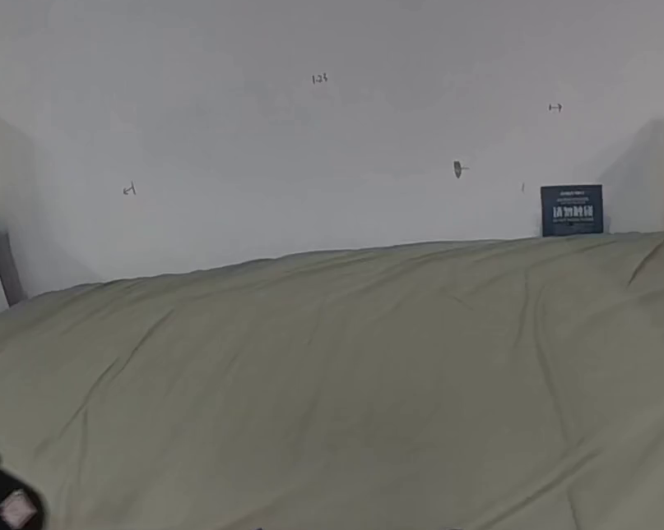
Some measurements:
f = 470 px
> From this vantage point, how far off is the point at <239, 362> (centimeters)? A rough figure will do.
about 64 cm
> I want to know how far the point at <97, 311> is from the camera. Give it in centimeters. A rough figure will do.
about 107 cm
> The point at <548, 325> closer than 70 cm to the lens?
yes
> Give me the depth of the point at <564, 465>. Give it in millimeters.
about 331 mm
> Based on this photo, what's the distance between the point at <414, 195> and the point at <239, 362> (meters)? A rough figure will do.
about 0.77 m
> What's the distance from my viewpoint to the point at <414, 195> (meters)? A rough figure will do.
about 1.25 m
